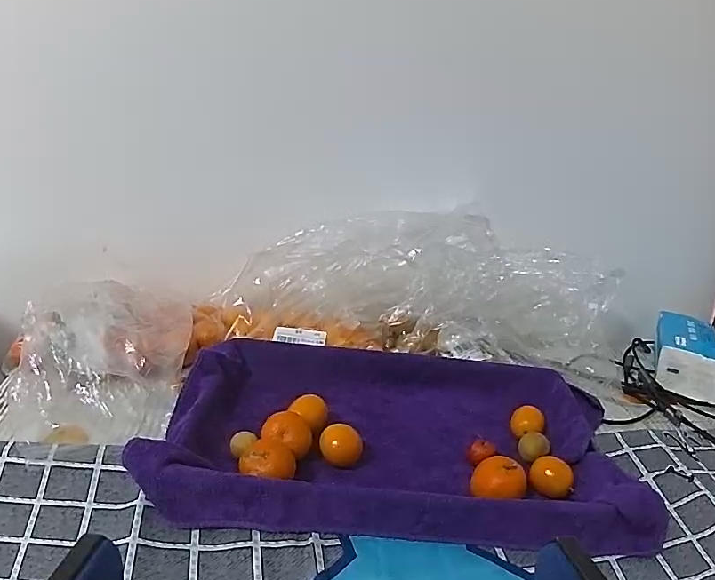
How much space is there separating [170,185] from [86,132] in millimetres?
125

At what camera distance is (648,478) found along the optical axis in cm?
42.0

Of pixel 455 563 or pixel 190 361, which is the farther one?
pixel 190 361

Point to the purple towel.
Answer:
[410, 485]

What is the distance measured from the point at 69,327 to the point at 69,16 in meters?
0.375

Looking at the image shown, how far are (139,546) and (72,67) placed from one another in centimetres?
53.5

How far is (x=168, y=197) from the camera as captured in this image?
2.017 ft

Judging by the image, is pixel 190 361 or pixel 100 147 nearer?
pixel 190 361

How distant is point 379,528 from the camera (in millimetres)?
346

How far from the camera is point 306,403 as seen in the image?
449 millimetres

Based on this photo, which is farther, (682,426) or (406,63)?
(406,63)

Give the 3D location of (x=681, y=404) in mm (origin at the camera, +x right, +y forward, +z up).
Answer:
(385, 554, -118)

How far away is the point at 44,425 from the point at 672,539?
1.769ft

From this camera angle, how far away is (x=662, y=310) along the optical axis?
28.20 inches

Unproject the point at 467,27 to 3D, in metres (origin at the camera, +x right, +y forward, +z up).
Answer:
(0.128, 0.578, 0.311)

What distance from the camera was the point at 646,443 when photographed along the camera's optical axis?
46.4 cm

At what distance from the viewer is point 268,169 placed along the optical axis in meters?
0.616

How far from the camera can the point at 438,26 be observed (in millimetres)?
576
